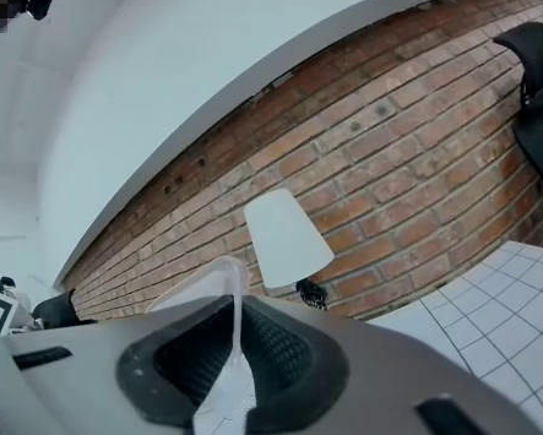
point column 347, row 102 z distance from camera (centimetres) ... 44.6
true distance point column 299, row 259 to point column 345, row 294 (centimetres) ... 23.1
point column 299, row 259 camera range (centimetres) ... 34.2
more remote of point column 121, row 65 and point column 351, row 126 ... point column 121, row 65
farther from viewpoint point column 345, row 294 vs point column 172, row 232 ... point column 172, row 232
